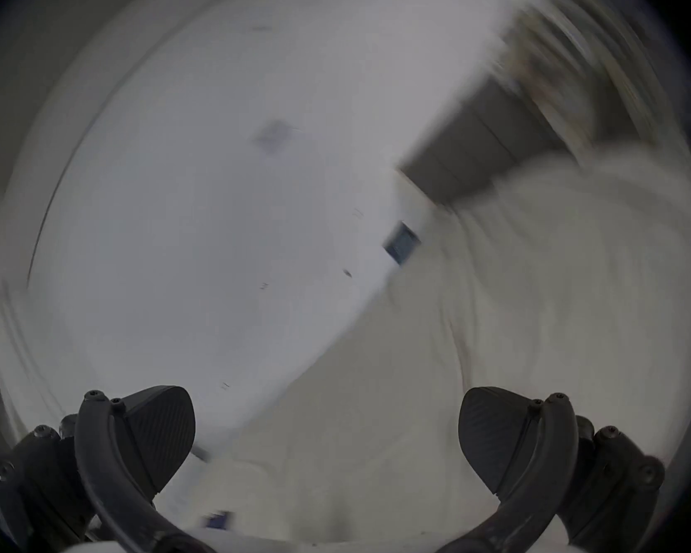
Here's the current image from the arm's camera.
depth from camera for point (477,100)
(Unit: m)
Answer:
about 0.466 m
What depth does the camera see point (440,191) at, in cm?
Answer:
about 103.9 cm
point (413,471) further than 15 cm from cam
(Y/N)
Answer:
Y
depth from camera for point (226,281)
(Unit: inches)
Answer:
about 46.2 in
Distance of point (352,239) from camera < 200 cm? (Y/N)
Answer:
Y
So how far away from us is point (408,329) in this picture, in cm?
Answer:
about 70.0 cm
